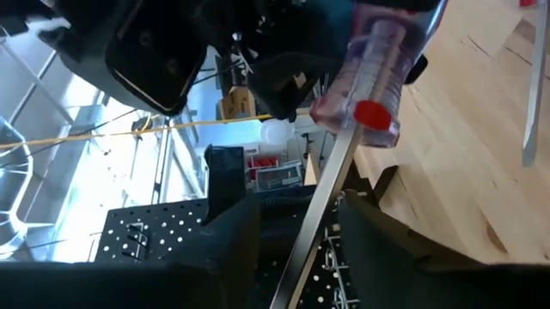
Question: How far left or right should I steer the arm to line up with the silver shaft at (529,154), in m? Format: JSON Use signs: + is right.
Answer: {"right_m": 0.171}

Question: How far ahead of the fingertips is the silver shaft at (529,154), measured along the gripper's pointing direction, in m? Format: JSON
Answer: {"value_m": 0.091}

